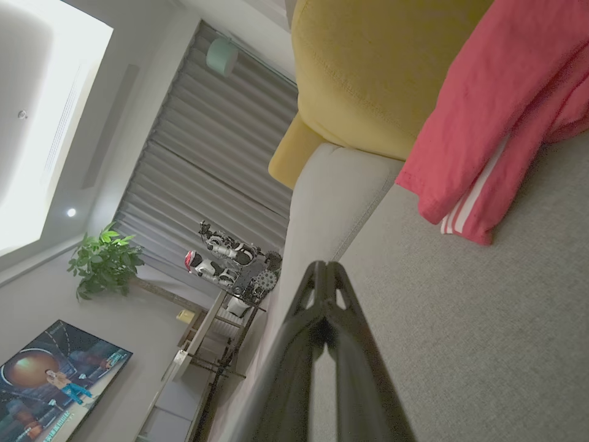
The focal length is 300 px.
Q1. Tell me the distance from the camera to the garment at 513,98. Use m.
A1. 0.20 m

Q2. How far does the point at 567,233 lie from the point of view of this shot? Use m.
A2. 0.16 m

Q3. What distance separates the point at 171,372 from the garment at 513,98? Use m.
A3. 2.94 m

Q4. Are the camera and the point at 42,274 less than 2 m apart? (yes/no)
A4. no

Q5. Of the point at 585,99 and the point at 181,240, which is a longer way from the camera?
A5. the point at 181,240

